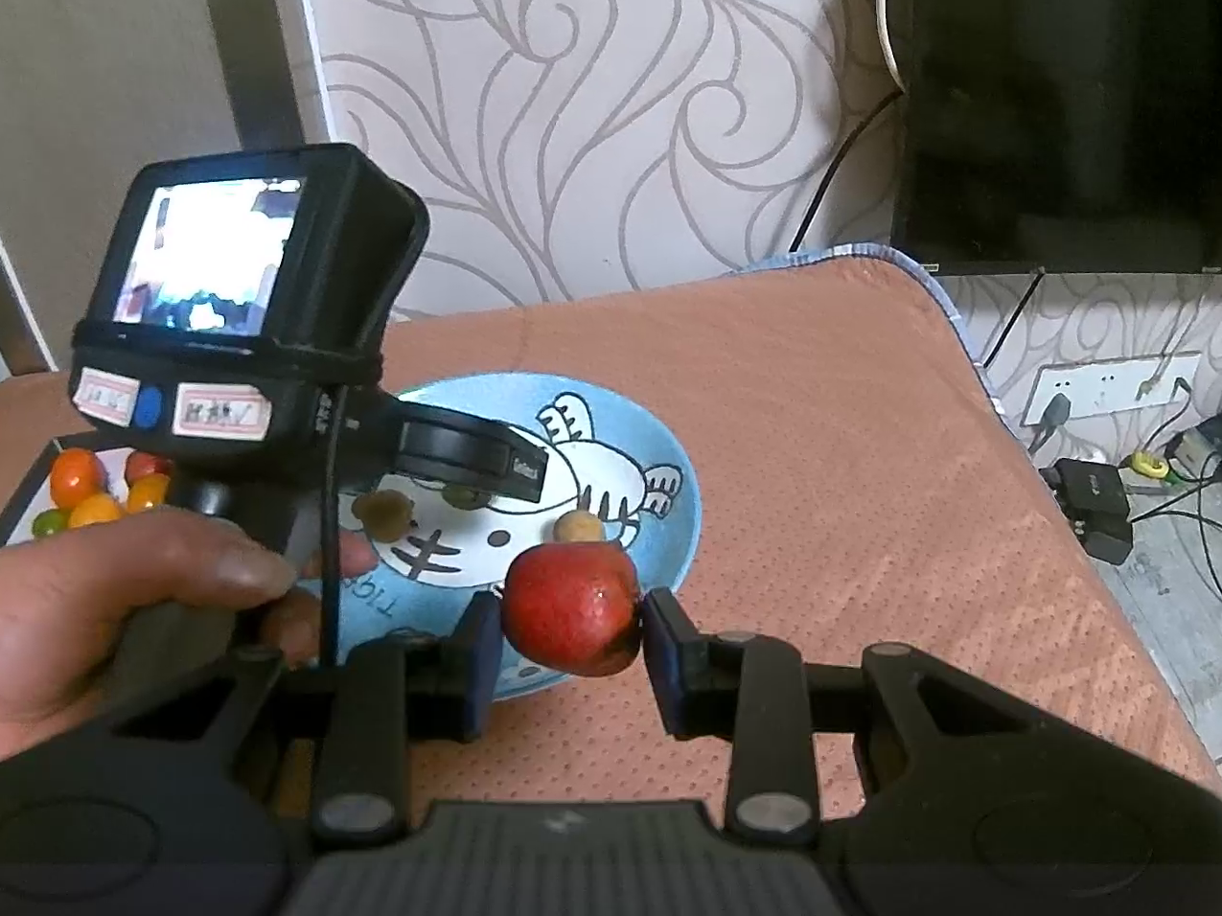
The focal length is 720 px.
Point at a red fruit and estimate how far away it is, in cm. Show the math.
Location: (568, 595)
Edge pixels: (569, 543), (572, 673)
Size in the image = sqrt((572 - 569)^2 + (673 - 543)^2) = 130 px
True size: about 2.7 cm
Depth = focal length * true size / size in the image = 720 * 2.7 / 130 = 15.0 cm
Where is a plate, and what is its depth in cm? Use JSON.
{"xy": [616, 461], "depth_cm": 36.0}
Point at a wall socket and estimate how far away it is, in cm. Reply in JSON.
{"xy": [1101, 387], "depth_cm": 74.8}
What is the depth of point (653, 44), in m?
0.505
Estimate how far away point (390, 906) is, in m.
0.044
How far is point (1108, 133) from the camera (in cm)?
45.9
